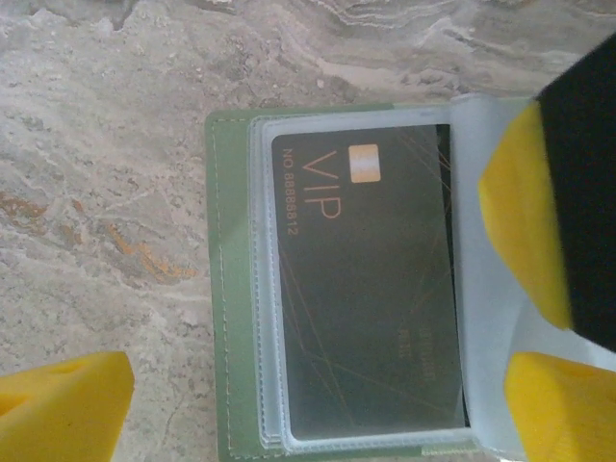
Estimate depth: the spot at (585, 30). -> approximately 0.122 m
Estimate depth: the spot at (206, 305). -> approximately 0.117 m
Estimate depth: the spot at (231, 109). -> approximately 0.124 m
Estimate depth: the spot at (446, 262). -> approximately 0.108 m
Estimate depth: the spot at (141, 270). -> approximately 0.119 m
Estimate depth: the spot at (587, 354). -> approximately 0.101 m
